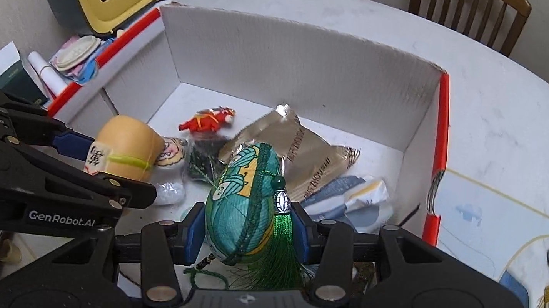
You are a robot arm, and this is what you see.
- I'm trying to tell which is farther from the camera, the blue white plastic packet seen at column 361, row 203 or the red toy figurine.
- The red toy figurine
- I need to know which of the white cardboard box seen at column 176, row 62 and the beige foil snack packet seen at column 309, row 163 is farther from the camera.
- The white cardboard box
